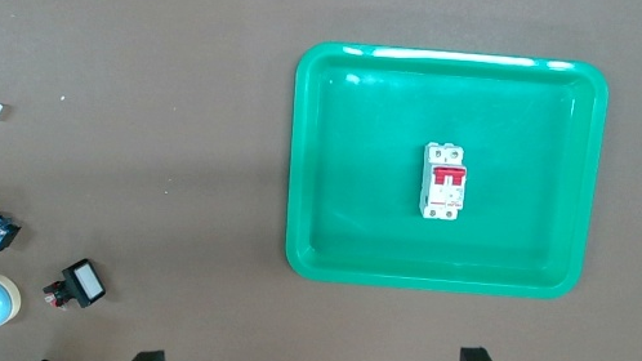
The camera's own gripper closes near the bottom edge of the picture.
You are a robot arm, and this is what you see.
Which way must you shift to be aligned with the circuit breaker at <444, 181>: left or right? I'm going with right.
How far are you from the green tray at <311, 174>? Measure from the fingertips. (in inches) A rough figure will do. 16 in away.
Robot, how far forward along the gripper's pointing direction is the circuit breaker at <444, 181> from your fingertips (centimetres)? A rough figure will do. The circuit breaker at <444, 181> is 34 cm ahead.
